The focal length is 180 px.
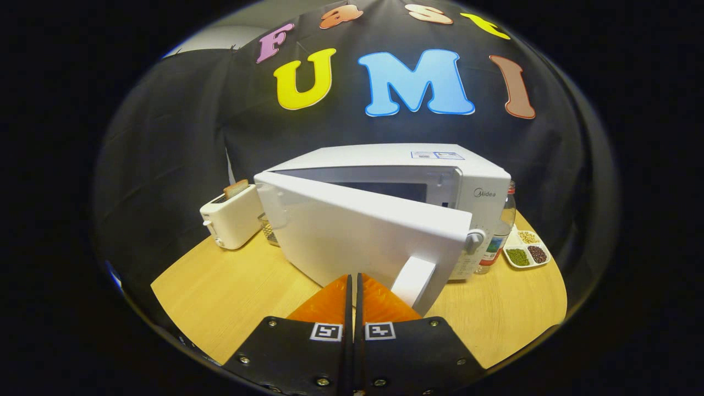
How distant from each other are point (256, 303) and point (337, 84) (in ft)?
2.576

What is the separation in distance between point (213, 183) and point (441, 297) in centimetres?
114.5

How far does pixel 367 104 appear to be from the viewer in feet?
1.716

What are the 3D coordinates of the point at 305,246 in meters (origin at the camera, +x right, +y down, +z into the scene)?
(-0.073, 0.067, 0.246)

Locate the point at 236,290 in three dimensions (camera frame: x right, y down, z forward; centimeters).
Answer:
(-28.3, 23.2, 31.0)

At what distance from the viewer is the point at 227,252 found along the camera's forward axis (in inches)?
17.71

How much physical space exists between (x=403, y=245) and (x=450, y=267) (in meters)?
0.040

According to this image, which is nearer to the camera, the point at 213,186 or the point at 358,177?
the point at 358,177

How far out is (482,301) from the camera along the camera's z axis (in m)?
0.215

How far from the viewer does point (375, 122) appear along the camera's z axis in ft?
1.795

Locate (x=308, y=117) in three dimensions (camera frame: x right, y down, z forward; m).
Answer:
(-0.186, -0.391, 0.612)

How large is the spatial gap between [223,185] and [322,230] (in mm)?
1013

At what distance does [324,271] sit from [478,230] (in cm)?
23.3

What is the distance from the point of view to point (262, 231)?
0.566 metres

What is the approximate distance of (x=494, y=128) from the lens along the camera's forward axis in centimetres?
39.9

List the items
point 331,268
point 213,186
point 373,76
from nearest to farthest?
point 331,268 → point 373,76 → point 213,186

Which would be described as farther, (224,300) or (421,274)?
(224,300)

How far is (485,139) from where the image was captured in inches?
17.08

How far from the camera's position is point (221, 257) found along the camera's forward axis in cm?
42.6

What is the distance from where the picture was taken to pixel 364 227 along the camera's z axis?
0.143 meters

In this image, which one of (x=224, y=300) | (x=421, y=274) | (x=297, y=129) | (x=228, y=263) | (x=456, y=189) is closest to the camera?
(x=421, y=274)

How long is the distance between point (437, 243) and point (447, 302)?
0.237 meters
